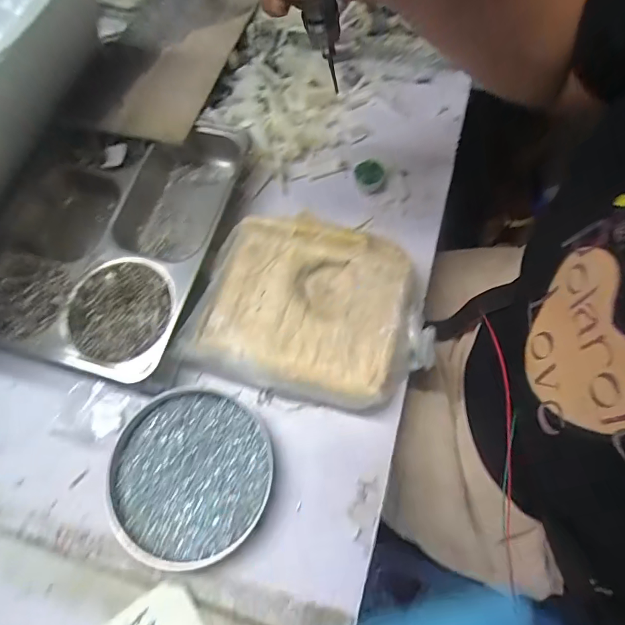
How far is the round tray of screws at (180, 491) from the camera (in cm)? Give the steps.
Opposite edges: (189, 388), (189, 571)
Physical size ≈ 15.6 cm
Apparent size = 571 - 388 = 183 px
Focal length ≈ 420 px
Distance = focal length · physical size / apparent size = 420 · 15.6 / 183 = 35.8 cm
